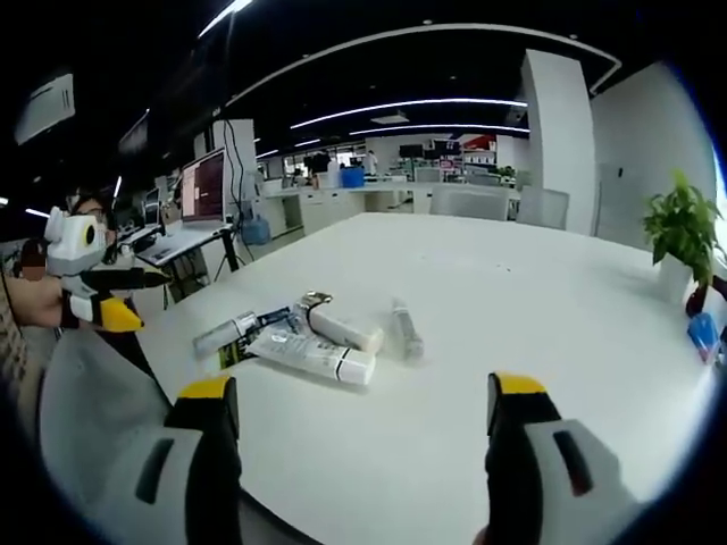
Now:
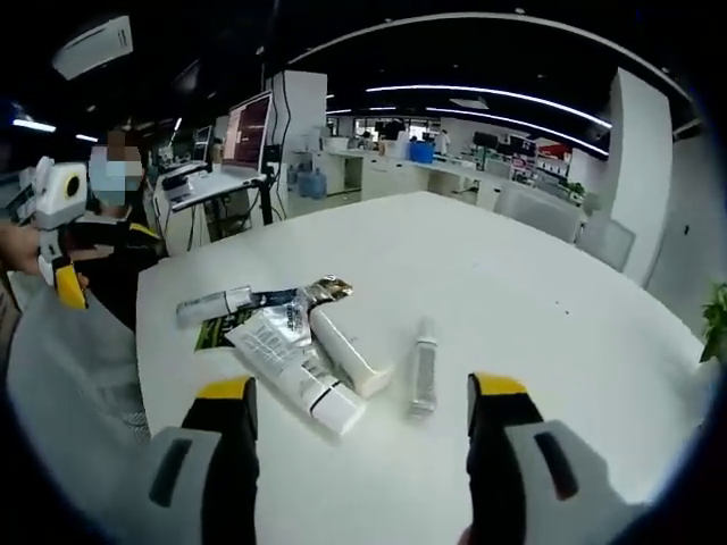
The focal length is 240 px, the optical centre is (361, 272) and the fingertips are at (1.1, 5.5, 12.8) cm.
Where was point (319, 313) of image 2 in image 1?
[316, 313]
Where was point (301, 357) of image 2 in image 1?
[314, 343]
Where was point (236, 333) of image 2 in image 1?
[256, 344]
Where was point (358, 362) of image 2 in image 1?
[357, 333]
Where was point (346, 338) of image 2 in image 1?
[341, 322]
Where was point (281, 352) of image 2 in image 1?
[298, 344]
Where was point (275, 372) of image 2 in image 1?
[300, 358]
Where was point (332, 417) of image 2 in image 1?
[354, 372]
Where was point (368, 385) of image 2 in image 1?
[370, 344]
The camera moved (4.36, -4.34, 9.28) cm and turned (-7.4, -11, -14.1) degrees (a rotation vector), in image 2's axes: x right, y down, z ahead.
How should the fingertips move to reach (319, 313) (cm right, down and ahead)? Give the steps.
In image 1: (316, 313)
Lens distortion: small
Corrected for the turn = (316, 313) rotated by (7.4, 11, 14.1) degrees = (358, 275)
Shift in x = 358 - 319 = 39 px
Pixels from centre = 358 - 361 = -3 px
Depth = (focal length * move right - pixels from centre * move ahead) / shift = (240 * 4.36 - (-3) * 9.28) / 39 = (1046.4 - (-27.84)) / 39 = 1074.24 / 39 = 27.5 cm
Right of the camera ≈ -4.9 cm
Down from the camera ≈ 5.0 cm
From the fingertips = (right, down, depth) - fingertips = (-4.9, 5.0, 27.5) - (1.1, 5.5, 12.8) = (-6.0, -0.5, 14.7) cm
Between the fingers? no
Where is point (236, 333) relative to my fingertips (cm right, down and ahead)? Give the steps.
In image 1: (256, 344)
Lens distortion: noticeable, but triangulation still works here
Corrected for the turn = (256, 344) rotated by (7.4, 11, 14.1) degrees = (299, 288)
Shift in x = 299 - 236 = 63 px
Pixels from centre = 299 - 361 = -62 px
Depth = (focal length * move right - pixels from centre * move ahead) / shift = (240 * 4.36 - (-62) * 9.28) / 63 = (1046.4 - (-575.36)) / 63 = 1621.76 / 63 = 25.7 cm
Right of the camera ≈ -15.1 cm
Down from the camera ≈ 7.5 cm
From the fingertips = (right, down, depth) - fingertips = (-15.1, 7.5, 25.7) - (1.1, 5.5, 12.8) = (-16.2, 2.0, 12.9) cm
Between the fingers? no
